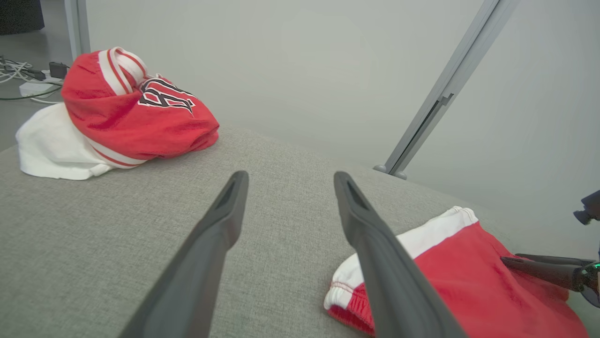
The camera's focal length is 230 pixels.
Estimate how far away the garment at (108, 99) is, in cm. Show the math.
Physical size ≈ 12.9 cm
Opposite edges: (97, 51), (125, 168)
Size in pixels = sqrt((125 - 97)^2 + (168 - 51)^2) = 120 px
Depth = focal length * physical size / size in pixels = 230 * 12.9 / 120 = 24.7 cm
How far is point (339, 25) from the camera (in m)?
0.547
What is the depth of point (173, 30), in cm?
60.4
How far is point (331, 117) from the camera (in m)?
0.666
